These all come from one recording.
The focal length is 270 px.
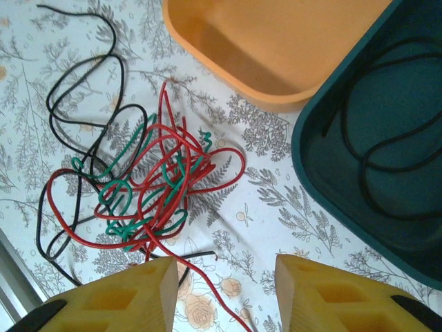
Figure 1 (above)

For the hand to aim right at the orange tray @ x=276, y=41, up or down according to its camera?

Up

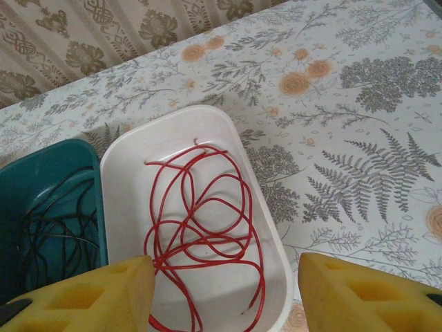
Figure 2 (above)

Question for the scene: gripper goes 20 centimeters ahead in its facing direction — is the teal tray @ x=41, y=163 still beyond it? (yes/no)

Yes

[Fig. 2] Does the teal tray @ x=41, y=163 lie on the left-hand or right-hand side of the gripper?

Left

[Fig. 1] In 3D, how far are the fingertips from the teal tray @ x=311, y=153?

17.8 centimeters

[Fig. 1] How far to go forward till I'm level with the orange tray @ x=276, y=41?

22.4 centimeters

